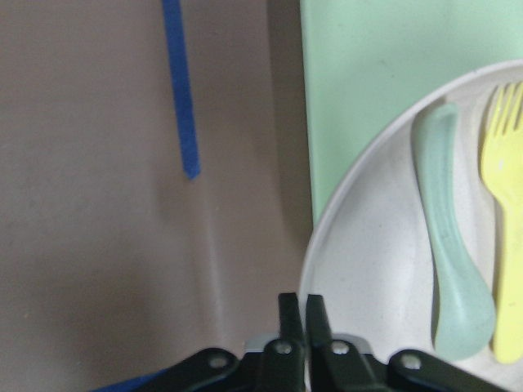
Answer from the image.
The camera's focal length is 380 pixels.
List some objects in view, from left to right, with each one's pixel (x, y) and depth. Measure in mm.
blue tape strip: [183, 104], 225 mm
light green tray: [366, 62], 253 mm
light green spoon: [465, 326], 201 mm
yellow fork: [502, 153], 186 mm

